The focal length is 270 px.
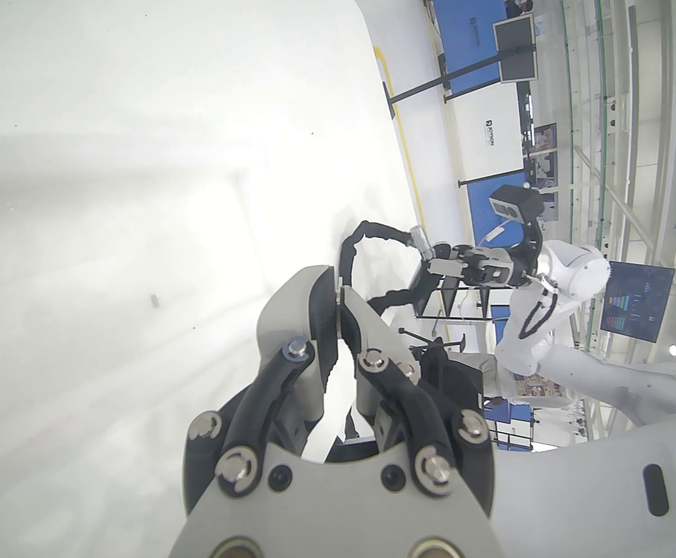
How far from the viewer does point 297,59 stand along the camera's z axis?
0.365 m

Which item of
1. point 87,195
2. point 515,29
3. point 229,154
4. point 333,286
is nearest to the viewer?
point 333,286

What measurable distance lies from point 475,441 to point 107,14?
34.3 cm

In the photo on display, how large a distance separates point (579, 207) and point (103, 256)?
6.097 meters

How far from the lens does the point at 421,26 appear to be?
11.102 feet

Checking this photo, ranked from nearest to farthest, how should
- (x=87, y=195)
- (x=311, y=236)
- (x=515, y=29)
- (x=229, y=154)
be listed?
1. (x=87, y=195)
2. (x=229, y=154)
3. (x=311, y=236)
4. (x=515, y=29)

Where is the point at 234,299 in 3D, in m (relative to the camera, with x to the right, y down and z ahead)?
(-0.098, 0.019, 0.255)

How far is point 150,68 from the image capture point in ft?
0.697

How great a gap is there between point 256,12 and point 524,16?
2.375 metres

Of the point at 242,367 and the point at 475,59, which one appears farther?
the point at 475,59

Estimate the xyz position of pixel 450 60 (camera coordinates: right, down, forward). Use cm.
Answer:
(154.5, -300.7, 361.7)

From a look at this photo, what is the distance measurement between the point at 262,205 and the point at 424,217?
10.831 feet

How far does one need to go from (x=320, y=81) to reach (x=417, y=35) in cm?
399.7

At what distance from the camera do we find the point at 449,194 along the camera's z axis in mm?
4021

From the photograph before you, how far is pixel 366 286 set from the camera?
496mm

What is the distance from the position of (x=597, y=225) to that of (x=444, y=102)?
10.821 ft

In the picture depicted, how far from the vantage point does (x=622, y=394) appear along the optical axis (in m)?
0.453

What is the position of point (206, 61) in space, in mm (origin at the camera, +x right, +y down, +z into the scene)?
(-128, -212, 254)

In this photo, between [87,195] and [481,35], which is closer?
[87,195]

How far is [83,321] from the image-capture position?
0.532 ft

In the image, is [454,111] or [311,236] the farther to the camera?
[454,111]

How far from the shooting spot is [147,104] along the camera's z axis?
211mm

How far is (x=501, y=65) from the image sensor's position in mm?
1916
